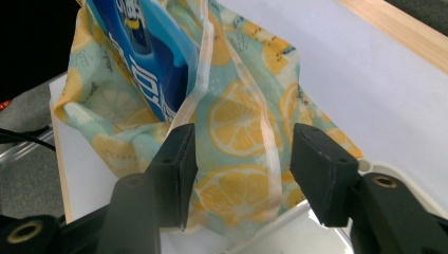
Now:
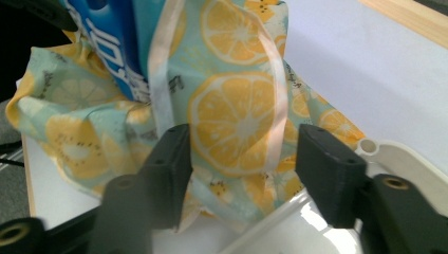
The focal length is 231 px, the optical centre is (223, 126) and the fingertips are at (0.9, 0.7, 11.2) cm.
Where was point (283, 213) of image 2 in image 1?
[285, 219]
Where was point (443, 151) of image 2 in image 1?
[432, 173]
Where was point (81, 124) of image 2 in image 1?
[126, 147]
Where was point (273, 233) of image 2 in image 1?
[275, 236]
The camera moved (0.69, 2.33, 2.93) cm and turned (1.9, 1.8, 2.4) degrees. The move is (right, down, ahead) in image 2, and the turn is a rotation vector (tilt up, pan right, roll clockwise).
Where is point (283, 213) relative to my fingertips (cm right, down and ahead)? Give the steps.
In image 1: (285, 219)
Lens distortion: small
Without the rotation = (285, 219) rotated by (-1.9, -1.8, -2.4) degrees = (282, 225)
Disparity in y = 225 − 213 = 12 px
Pixels from centre = 225 − 126 = 99 px
Depth = (focal length × move down − pixels from centre × move ahead) / disparity = (231 × 2.33 − 99 × 2.93) / 12 = (538.23 − 290.07) / 12 = 248.16 / 12 = 20.7 cm
Right of the camera = (x − centre x) × depth / focal length = (283 − 223) × 20.7 / 231 = 5.4 cm
Down from the camera = (y − centre y) × depth / focal length = (213 − 126) × 20.7 / 231 = 7.8 cm
Offset = (right, down, depth) − fingertips = (5.4, 7.8, 20.7) − (0.9, 0.7, 11.2) = (4.5, 7.1, 9.5) cm
Would closing now pinch that exact spot? no
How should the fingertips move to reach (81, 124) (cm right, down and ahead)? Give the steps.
In image 1: (126, 147)
Lens distortion: small
Without the rotation = (126, 147) rotated by (-1.9, -1.8, -2.4) degrees = (118, 159)
Disparity in x = 118 − 81 = 37 px
Pixels from centre = 118 − 223 = -105 px
Depth = (focal length × move right − pixels from centre × move ahead) / disparity = (231 × 0.69 − (-105) × 2.93) / 37 = (159.39 − (-307.65)) / 37 = 467.04 / 37 = 12.6 cm
Right of the camera = (x − centre x) × depth / focal length = (81 − 223) × 12.6 / 231 = -7.7 cm
Down from the camera = (y − centre y) × depth / focal length = (124 − 126) × 12.6 / 231 = -0.1 cm
Offset = (right, down, depth) − fingertips = (-7.7, -0.1, 12.6) − (0.9, 0.7, 11.2) = (-8.6, -0.8, 1.4) cm
Would closing now pinch that exact spot? no
